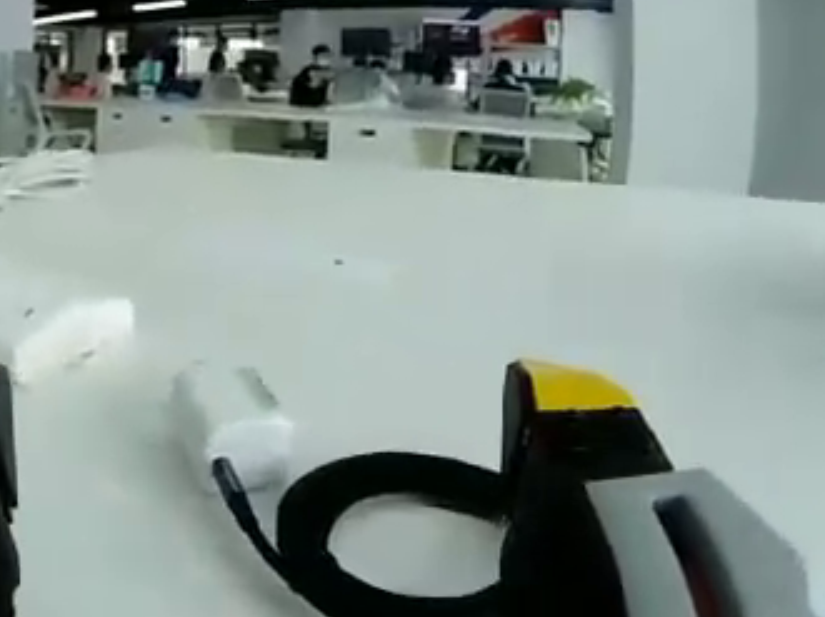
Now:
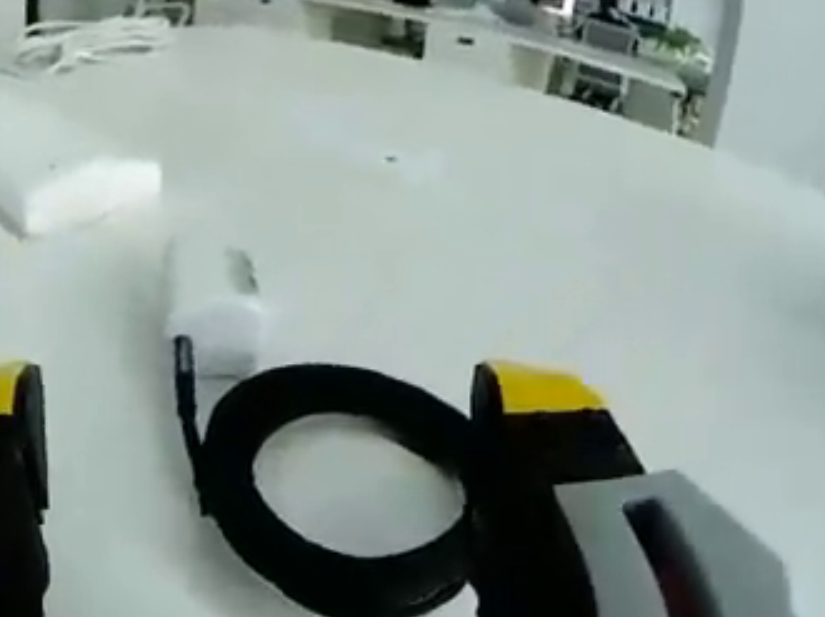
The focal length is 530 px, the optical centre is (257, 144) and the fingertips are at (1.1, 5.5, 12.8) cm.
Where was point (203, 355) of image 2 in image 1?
[243, 473]
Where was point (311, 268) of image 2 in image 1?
[304, 379]
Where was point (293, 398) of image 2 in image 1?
[343, 489]
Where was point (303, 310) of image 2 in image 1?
[313, 418]
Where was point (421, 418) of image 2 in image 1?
[461, 483]
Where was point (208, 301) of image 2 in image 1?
[238, 420]
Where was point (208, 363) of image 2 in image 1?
[248, 479]
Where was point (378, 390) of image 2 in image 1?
[418, 467]
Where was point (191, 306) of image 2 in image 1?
[225, 427]
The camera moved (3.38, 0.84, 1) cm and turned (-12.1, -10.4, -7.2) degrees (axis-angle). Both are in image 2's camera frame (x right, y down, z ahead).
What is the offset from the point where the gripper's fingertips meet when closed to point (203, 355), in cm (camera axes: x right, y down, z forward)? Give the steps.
In image 1: (243, 473)
Lens distortion: significant, but it mostly cancels in the depth
Corrected for the turn = (243, 473) rotated by (12.1, 10.4, 7.2) degrees = (306, 337)
Disparity in x = 306 - 203 = 103 px
Pixels from centre = 306 - 257 = 49 px
Depth = (focal length · move right - pixels from centre · move ahead) / disparity = (530 · 3.38 - 49 · 1) / 103 = (1791.4 - 49) / 103 = 1742.4 / 103 = 16.9 cm
Right of the camera ≈ -1.8 cm
Down from the camera ≈ 7.2 cm
From the fingertips = (right, down, depth) - fingertips = (-1.8, 7.2, 16.9) - (1.1, 5.5, 12.8) = (-2.9, 1.7, 4.1) cm
Would the fingertips close on that exact spot? no
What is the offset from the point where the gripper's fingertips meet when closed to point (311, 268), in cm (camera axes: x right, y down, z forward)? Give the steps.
In image 1: (304, 379)
Lens distortion: significant, but it mostly cancels in the depth
Corrected for the turn = (304, 379) rotated by (12.1, 10.4, 7.2) degrees = (375, 269)
Disparity in x = 375 - 311 = 64 px
Pixels from centre = 375 - 257 = 118 px
Depth = (focal length · move right - pixels from centre · move ahead) / disparity = (530 · 3.38 - 118 · 1) / 64 = (1791.4 - 118) / 64 = 1673.4 / 64 = 26.1 cm
Right of the camera ≈ 2.7 cm
Down from the camera ≈ 6.3 cm
From the fingertips = (right, down, depth) - fingertips = (2.7, 6.3, 26.1) - (1.1, 5.5, 12.8) = (1.6, 0.8, 13.3) cm
Would the fingertips close on that exact spot? no
